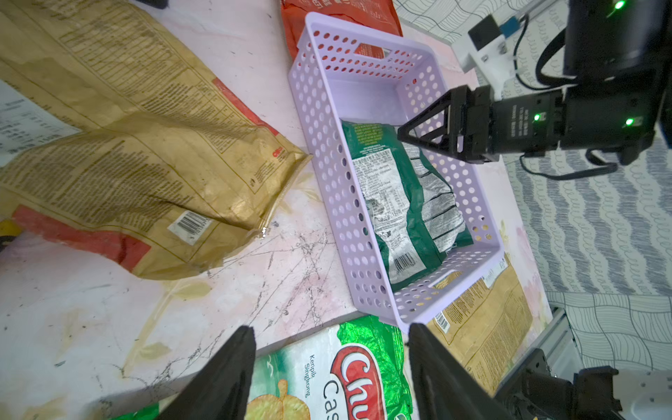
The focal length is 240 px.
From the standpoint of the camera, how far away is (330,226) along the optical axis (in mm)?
312

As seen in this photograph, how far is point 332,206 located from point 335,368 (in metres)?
0.17

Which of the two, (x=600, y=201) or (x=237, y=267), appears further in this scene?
(x=600, y=201)

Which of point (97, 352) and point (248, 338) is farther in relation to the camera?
point (97, 352)

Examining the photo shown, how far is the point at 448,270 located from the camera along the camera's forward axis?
34.0 cm

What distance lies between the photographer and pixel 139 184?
194mm

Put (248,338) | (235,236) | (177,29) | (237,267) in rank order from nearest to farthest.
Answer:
(248,338)
(235,236)
(237,267)
(177,29)

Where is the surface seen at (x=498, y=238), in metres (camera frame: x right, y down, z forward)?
(0.260, 0.049, 0.368)

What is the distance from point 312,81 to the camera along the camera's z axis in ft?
0.92

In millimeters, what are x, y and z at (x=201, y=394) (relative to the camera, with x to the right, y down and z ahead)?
(-34, 47, 62)

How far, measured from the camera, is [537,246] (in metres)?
0.67

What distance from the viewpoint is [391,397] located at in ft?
0.94

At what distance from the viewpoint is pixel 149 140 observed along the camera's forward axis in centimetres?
19.0

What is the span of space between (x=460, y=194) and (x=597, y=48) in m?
0.23

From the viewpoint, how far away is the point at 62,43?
19.5cm

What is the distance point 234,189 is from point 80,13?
18.9cm

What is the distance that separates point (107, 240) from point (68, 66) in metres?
0.15
